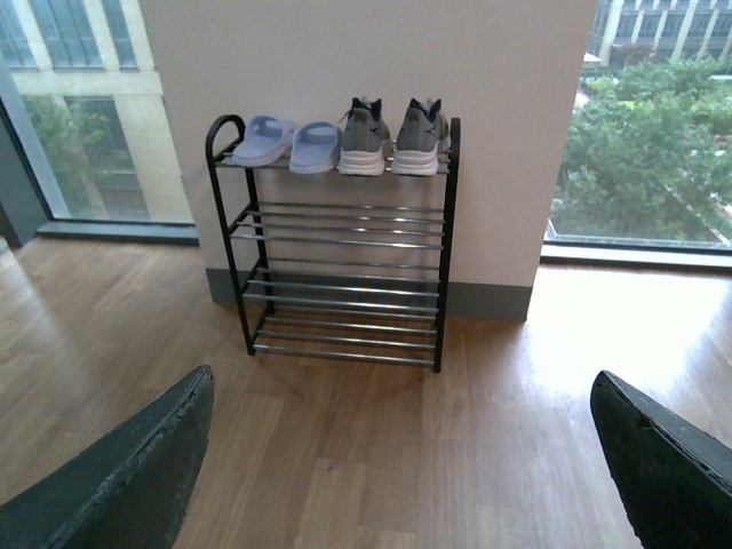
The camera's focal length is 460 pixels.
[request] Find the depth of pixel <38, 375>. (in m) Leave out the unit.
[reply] 1.19
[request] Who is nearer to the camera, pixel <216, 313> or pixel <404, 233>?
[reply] pixel <404, 233>
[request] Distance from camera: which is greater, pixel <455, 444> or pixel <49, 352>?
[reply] pixel <49, 352>
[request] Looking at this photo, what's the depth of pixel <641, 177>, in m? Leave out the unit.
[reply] 1.42
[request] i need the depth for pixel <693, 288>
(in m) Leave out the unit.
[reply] 1.46
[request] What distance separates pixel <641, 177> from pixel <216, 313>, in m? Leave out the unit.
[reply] 1.39
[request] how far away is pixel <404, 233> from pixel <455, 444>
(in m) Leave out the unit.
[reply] 0.52
